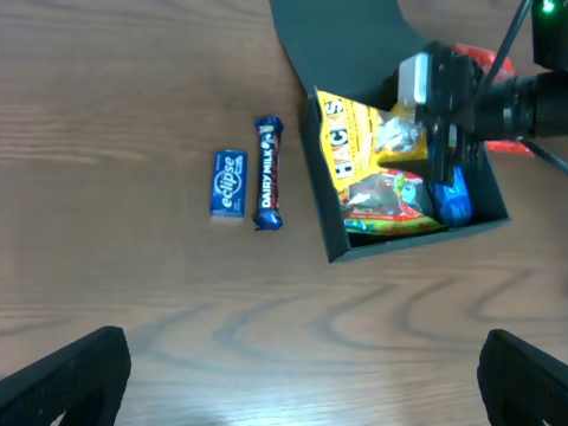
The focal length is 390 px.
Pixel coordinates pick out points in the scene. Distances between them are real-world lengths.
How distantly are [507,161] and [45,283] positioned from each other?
60.7 cm

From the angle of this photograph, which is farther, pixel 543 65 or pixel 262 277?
pixel 262 277

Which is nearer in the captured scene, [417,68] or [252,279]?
[417,68]

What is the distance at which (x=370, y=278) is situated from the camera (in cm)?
46.7

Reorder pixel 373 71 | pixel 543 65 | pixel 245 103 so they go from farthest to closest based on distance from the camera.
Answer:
pixel 245 103 → pixel 373 71 → pixel 543 65

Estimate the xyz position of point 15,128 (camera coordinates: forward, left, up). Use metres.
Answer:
(0.474, 0.323, 0.102)

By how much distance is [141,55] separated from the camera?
51.9cm

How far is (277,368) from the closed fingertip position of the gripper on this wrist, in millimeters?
362

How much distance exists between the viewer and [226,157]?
0.466 metres

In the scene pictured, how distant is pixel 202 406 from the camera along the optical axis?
0.412 meters

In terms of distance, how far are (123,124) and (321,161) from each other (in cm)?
25.3

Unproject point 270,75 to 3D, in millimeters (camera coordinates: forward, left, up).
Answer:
(530, 18, 190)

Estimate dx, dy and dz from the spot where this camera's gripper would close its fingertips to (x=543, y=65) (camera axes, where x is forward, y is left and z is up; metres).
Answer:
(0.202, -0.205, 0.152)

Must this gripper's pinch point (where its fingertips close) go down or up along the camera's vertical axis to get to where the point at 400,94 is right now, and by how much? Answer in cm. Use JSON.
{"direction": "up", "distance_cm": 14.1}

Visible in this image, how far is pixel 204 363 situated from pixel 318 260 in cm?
17.4

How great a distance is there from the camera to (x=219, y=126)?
0.502 m

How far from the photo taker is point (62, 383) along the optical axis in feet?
0.239

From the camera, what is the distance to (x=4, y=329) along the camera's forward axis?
41.4cm

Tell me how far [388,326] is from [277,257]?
0.512ft

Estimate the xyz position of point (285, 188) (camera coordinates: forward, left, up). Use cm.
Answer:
(48.7, -0.3, 3.1)

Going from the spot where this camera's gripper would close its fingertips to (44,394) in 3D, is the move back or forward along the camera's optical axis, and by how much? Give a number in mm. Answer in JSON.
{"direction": "back", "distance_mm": 27}

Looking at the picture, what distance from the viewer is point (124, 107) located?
0.496m

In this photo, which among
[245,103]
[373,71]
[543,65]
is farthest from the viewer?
[245,103]

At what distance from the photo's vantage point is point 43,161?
1.530 feet

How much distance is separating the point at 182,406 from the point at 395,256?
298mm

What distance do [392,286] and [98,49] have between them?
19.25 inches

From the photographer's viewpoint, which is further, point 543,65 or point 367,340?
point 367,340
